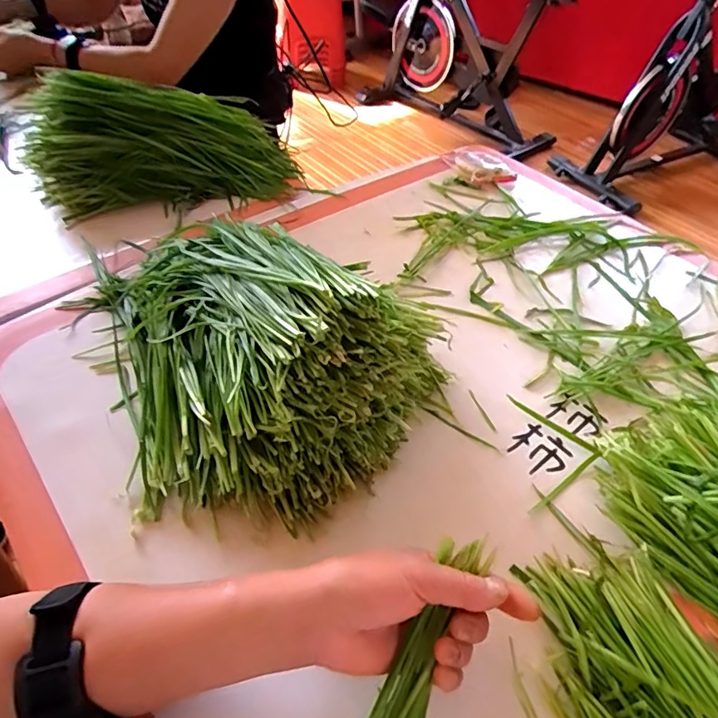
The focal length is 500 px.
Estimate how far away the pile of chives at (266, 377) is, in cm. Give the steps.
Edge pixels: (119, 377), (450, 377)
Real size ≈ 28.4 cm
Size in the image = 450 - 119 = 331 px
Depth = focal length × real size / size in the image = 500 × 28.4 / 331 = 42.9 cm
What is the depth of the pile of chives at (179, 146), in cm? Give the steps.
Edge pixels: (26, 167), (279, 141)
Real size ≈ 34.1 cm
Size in the image = √((279 - 26)² + (167 - 141)²) = 254 px
Depth = focal length × real size / size in the image = 500 × 34.1 / 254 = 67.1 cm
